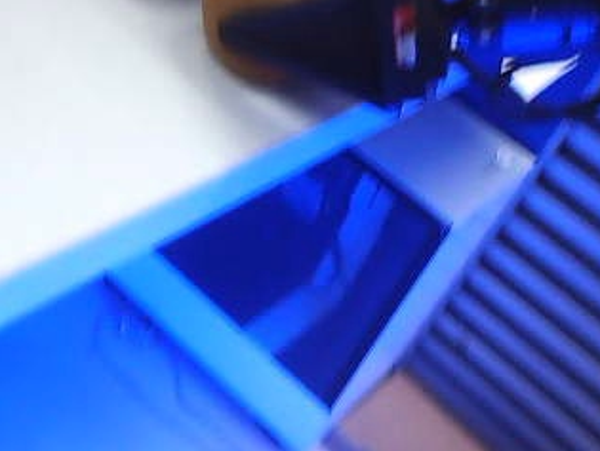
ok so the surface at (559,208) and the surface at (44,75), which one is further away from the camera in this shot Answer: surface at (559,208)
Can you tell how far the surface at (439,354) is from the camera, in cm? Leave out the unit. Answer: 132.1
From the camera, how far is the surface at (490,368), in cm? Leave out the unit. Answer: 127.1
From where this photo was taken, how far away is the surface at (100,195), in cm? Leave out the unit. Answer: 29.7
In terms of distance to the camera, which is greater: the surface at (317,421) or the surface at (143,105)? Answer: surface at (317,421)
